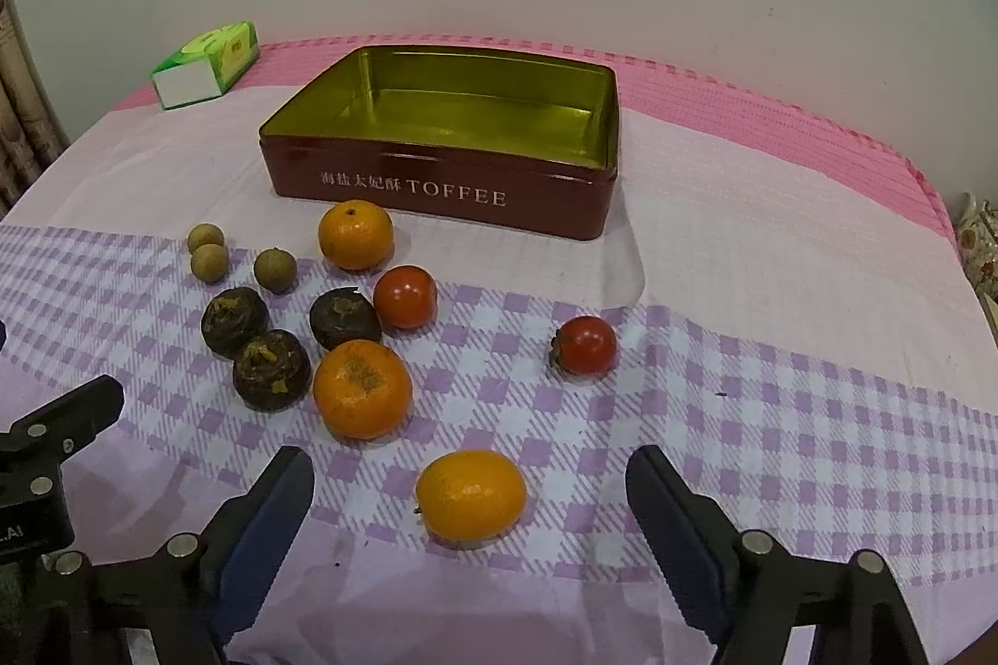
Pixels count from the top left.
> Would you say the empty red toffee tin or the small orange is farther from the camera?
the empty red toffee tin
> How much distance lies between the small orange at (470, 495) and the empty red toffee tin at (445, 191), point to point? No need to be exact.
7 inches
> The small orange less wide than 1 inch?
no
